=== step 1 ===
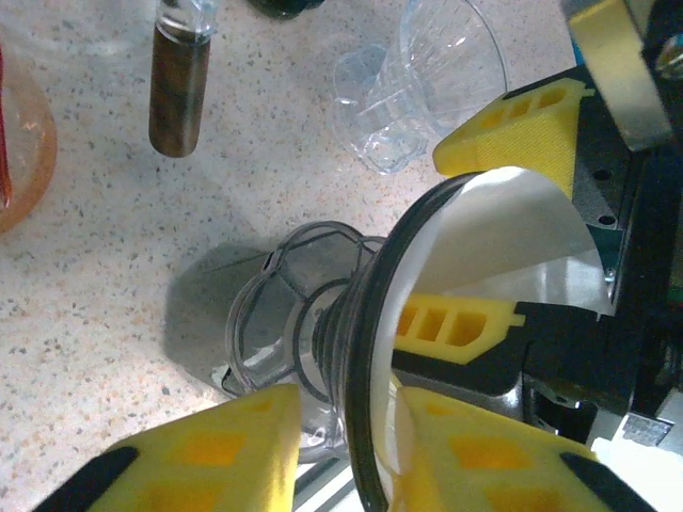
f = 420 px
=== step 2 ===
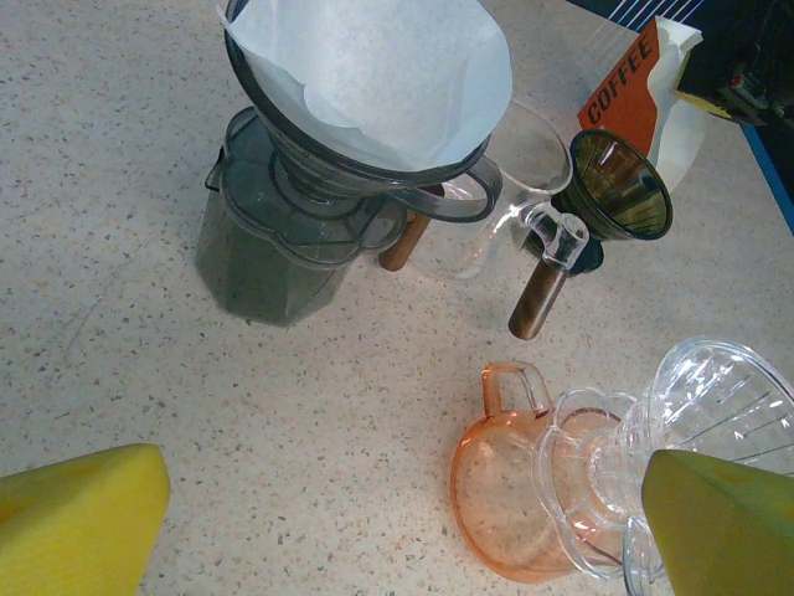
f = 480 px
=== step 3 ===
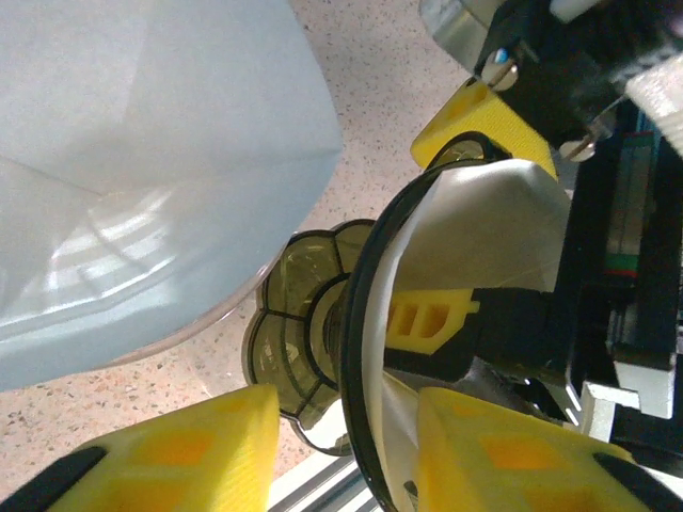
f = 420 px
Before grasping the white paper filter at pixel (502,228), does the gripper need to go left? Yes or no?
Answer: no
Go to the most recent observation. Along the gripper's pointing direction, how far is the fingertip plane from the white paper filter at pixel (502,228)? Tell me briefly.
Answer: Something like 4.7 centimetres.
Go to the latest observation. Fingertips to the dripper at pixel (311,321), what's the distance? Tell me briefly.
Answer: Estimated at 7.2 centimetres.
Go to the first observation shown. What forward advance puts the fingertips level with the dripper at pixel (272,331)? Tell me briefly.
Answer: About 5.3 centimetres along the axis.
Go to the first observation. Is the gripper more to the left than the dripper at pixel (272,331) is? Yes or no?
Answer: no
